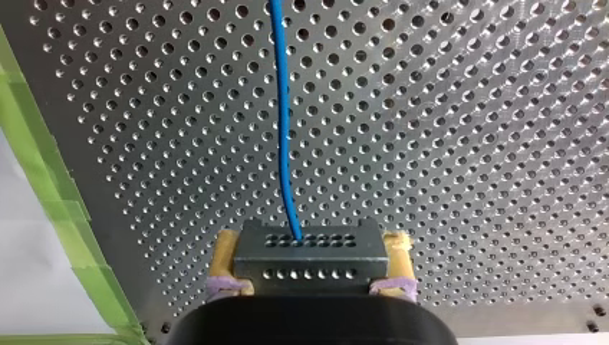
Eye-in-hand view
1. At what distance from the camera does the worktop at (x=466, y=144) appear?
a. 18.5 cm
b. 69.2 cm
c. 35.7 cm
c
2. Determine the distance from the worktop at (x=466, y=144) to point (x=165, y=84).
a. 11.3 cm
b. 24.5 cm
b
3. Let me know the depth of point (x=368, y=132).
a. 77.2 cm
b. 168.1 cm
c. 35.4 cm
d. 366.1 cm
c
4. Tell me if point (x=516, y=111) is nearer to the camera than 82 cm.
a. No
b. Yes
b
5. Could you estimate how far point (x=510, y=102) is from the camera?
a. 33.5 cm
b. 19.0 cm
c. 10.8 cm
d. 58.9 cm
a
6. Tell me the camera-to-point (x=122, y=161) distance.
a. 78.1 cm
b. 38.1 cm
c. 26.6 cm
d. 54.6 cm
b
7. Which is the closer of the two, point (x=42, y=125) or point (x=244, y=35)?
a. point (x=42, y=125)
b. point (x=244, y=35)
b
